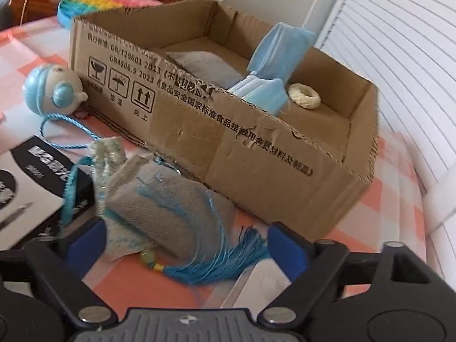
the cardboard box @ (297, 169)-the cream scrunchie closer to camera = the cardboard box
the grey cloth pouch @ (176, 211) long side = 7.8 centimeters
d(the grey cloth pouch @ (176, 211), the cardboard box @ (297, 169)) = 7.9 centimeters
